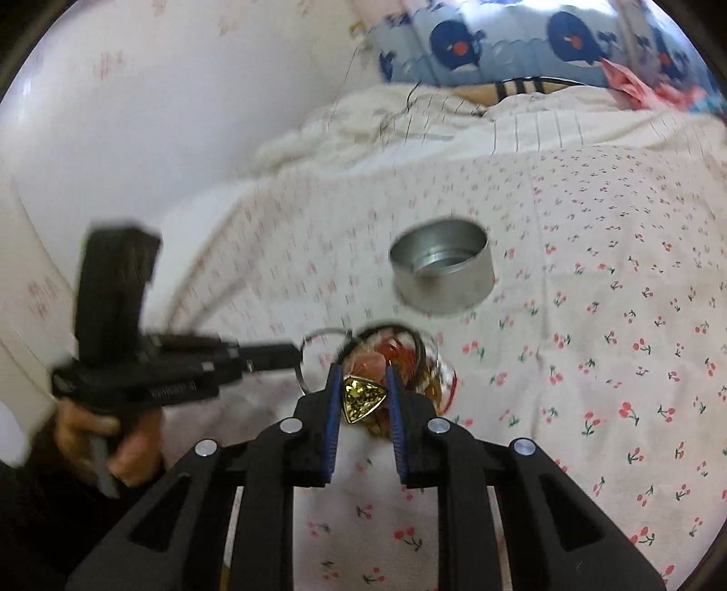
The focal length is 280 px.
<question>How far back from the lens is the gold triangular pendant at pixel x=363, y=400, in meters?</question>
<answer>0.118 m.</answer>
<question>Quick one: depth of the surface at x=306, y=352, in meters?</question>
<answer>0.273 m.</answer>
<question>Please tell me the depth of the surface at x=599, y=319 as seen from the camera. [meters]</question>
<answer>0.167 m.</answer>
<question>Is the surface at x=516, y=323 more remote from the camera than the surface at x=422, y=260? Answer yes or no.</question>
<answer>No.</answer>
<question>How far does the surface at x=440, y=356 lie from the point of view of this shot, in meters?</question>
<answer>0.219 m.</answer>
<question>Find the real distance, not the image one, between the gold triangular pendant at pixel x=363, y=400 and the surface at x=231, y=315. [meters]</question>
<answer>0.340 m.</answer>
